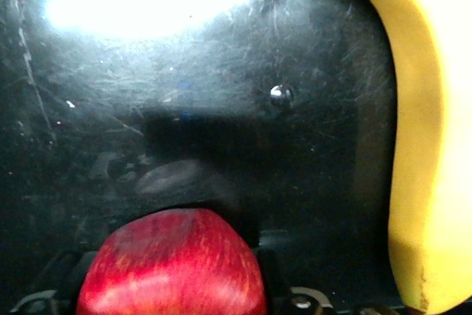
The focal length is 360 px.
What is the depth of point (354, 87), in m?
0.16
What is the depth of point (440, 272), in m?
0.14
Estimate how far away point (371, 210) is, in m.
0.17
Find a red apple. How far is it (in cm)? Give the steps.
Pixel: (173, 282)
Edge pixels: (85, 278), (261, 278)
Size in the image = 261 − 85 = 176 px
True size ≈ 5.7 cm
Depth = focal length × true size / size in the image = 360 × 5.7 / 176 = 11.7 cm
